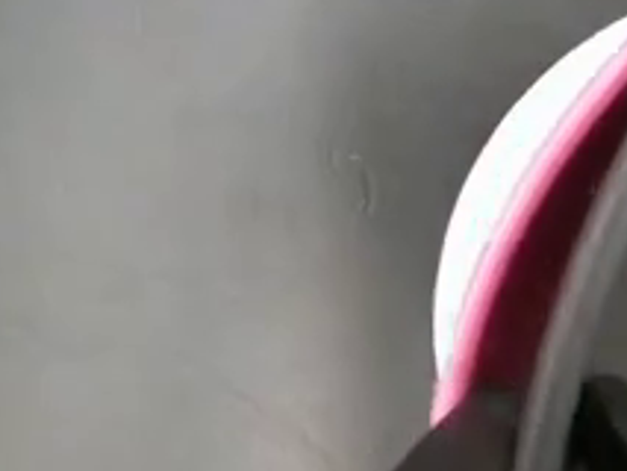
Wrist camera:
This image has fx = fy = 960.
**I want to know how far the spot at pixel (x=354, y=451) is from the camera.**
approximately 0.280 metres

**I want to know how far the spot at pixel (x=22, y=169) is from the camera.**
approximately 0.273 metres

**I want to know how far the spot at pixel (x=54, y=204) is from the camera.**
approximately 0.274 metres

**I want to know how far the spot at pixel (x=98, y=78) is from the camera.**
approximately 0.267 metres

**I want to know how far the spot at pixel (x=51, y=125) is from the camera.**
approximately 0.270 metres

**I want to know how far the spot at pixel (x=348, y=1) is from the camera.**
approximately 0.257 metres

